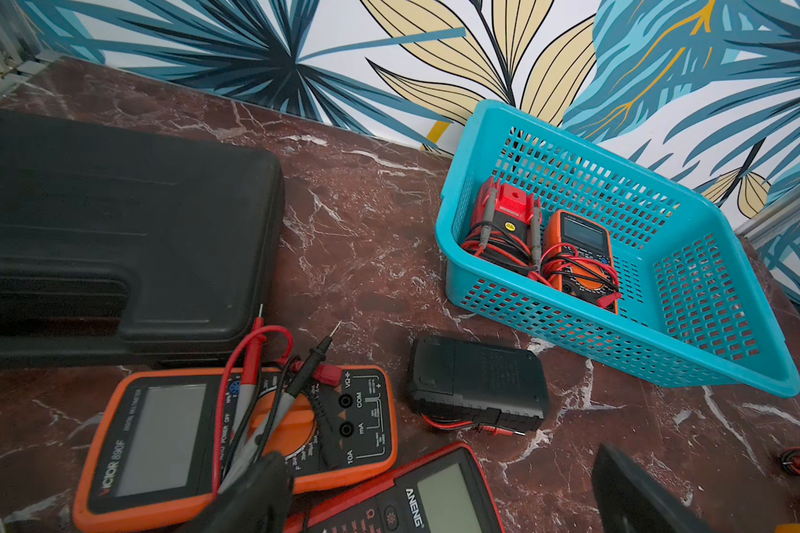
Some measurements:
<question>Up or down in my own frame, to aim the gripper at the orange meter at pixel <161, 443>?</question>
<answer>Down.</answer>
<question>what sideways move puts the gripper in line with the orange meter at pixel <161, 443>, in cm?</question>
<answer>16.4 centimetres to the left.</answer>
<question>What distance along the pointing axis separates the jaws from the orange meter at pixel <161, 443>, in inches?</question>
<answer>2.5 inches.</answer>
